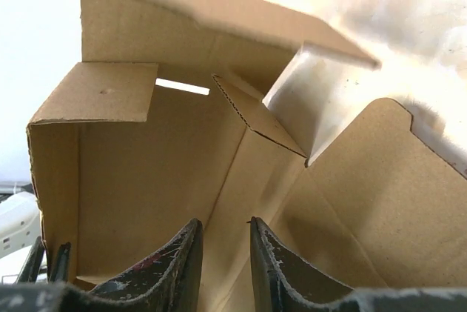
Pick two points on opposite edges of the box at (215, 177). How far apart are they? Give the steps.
Physical size ≈ 14.7 cm
Opposite edges: (32, 177), (462, 177)
Apparent size = 462 - 32 = 430 px
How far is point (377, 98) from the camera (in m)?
0.112
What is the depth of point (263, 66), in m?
0.152
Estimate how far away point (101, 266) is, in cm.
20.6
